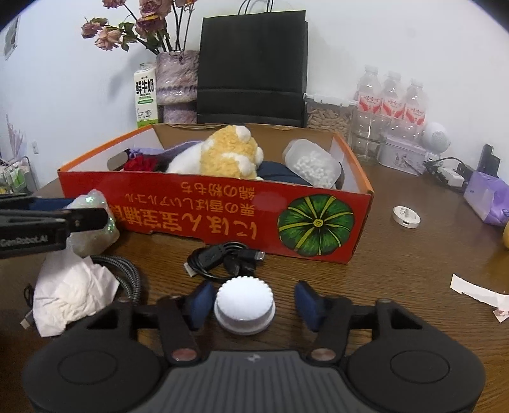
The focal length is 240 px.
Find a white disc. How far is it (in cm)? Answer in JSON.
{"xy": [406, 217], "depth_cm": 25.6}
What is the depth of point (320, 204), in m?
0.166
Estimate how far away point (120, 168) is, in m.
0.300
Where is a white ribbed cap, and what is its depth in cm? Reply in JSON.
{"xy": [244, 302], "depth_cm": 12.9}
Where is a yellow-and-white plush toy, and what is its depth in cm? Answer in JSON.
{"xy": [223, 156], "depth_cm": 21.0}
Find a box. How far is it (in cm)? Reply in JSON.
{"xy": [191, 203], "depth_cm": 18.7}
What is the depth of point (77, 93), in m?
0.690
